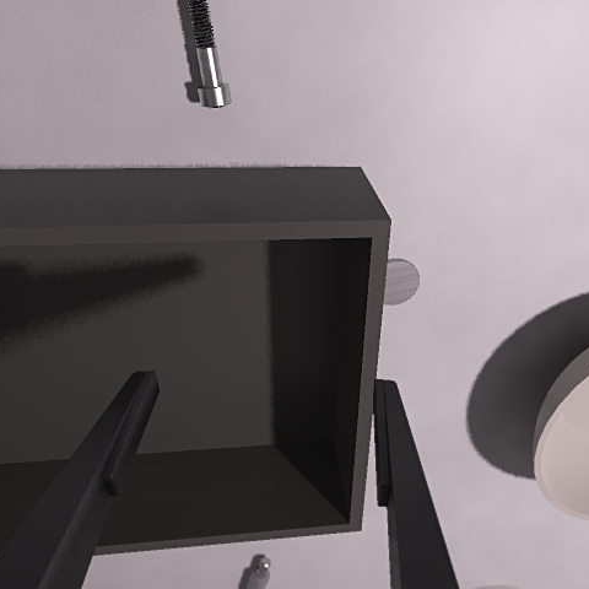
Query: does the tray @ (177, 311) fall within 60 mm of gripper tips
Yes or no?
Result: No
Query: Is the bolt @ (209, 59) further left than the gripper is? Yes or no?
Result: Yes
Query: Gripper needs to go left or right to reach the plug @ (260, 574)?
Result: Left
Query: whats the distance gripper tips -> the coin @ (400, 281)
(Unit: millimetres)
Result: 90 mm
